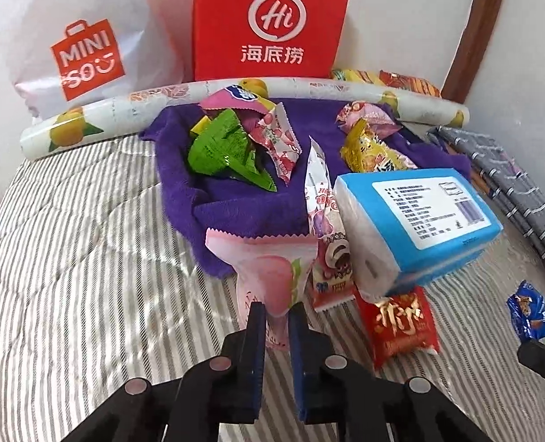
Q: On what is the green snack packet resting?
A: The green snack packet is resting on a purple cloth.
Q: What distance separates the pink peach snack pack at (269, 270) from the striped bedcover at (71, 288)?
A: about 16.8cm
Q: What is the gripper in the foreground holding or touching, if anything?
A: The gripper appears to be touching or grasping a pink and white snack packet.
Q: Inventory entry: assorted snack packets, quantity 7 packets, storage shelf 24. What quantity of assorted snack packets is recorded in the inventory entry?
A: 7 packets
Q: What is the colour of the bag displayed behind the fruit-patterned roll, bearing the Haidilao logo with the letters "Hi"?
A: The bag bearing the "Hi" logo is red.
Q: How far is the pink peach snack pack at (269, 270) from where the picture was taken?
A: about 11.0cm
